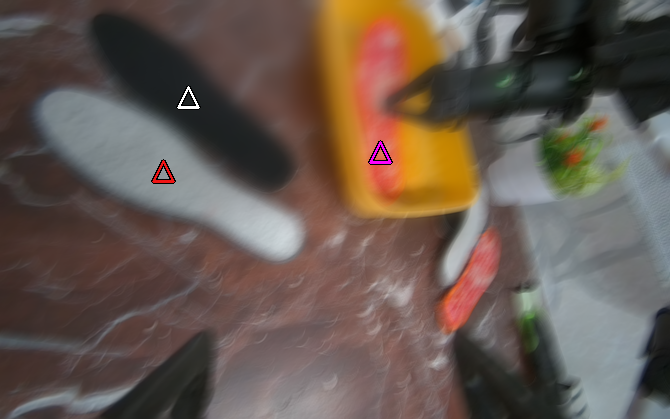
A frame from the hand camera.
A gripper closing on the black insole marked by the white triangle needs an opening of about 2.8 inches.
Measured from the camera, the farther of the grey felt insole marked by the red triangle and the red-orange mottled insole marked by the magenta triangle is the red-orange mottled insole.
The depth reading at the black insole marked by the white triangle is 10.0 inches.
